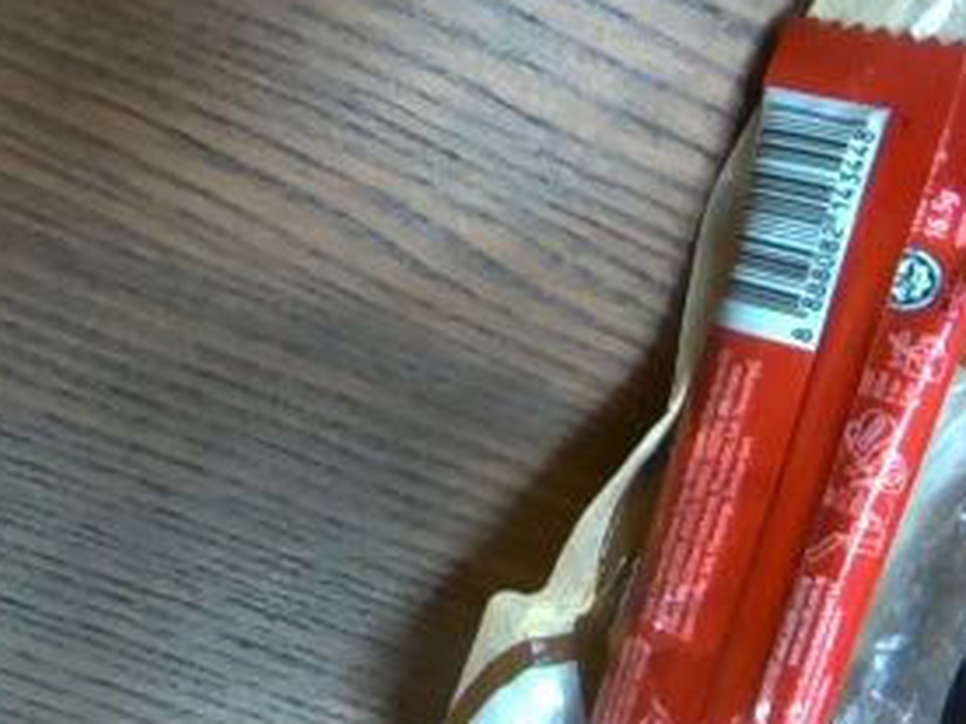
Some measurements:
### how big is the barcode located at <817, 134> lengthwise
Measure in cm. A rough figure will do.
About 3 centimetres.

